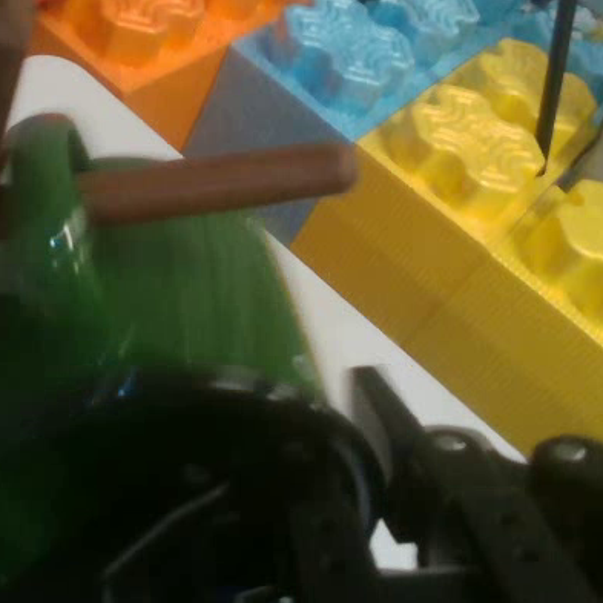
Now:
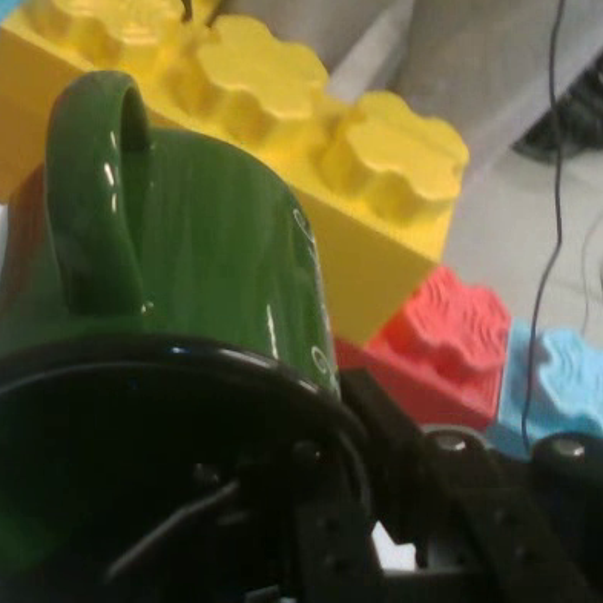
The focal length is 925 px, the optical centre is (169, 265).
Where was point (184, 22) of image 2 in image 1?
[539, 176]
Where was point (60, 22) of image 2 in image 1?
[419, 151]
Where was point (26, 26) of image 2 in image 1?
[381, 149]
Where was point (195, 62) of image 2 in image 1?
[553, 220]
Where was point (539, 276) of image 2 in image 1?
out of view
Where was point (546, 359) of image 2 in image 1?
out of view
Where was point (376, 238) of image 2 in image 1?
out of view
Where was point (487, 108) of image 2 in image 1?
out of view
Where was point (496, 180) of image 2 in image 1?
out of view
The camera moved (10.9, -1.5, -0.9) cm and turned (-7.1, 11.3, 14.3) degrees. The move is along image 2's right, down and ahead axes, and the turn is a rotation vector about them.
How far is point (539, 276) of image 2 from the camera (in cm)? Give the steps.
Same point in image 1: out of view, so can't triangulate
Depth ≈ 170.6 cm
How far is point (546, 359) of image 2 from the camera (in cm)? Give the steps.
Same point in image 1: out of view, so can't triangulate
Depth ≈ 101.3 cm
